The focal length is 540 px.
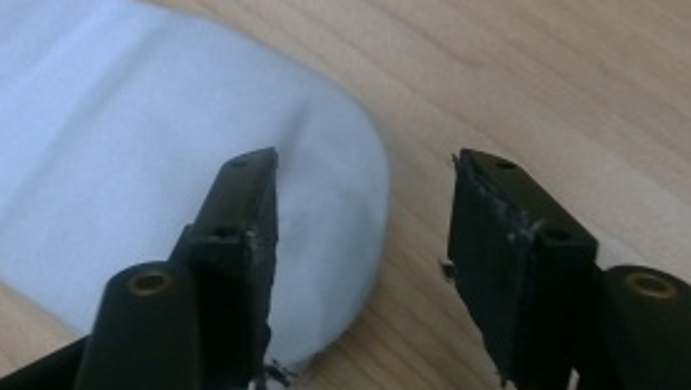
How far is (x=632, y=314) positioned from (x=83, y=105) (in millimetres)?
139

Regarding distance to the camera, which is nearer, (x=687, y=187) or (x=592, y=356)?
(x=592, y=356)

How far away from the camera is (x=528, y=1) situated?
15.6cm

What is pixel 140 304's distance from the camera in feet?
0.21

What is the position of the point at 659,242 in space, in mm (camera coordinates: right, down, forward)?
(79, 12, 142)

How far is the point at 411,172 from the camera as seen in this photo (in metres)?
0.14

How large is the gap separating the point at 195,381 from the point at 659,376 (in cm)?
4.7

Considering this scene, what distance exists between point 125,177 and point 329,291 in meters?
0.06

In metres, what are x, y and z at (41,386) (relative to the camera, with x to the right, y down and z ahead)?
(-0.035, 0.022, 0.061)

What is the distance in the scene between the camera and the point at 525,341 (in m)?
0.08

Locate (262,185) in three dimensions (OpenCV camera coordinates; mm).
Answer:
(-14, -2, 88)

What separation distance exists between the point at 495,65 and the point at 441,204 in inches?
1.69

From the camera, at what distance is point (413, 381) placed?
13.4cm

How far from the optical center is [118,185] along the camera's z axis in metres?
0.14

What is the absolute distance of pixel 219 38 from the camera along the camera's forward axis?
0.15m

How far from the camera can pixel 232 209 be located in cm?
8.0

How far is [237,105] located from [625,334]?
0.10m

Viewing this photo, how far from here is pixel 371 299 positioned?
0.453 feet

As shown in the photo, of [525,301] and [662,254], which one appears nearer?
[525,301]

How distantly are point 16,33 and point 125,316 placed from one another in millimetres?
126

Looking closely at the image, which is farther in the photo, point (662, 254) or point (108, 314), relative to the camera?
point (662, 254)
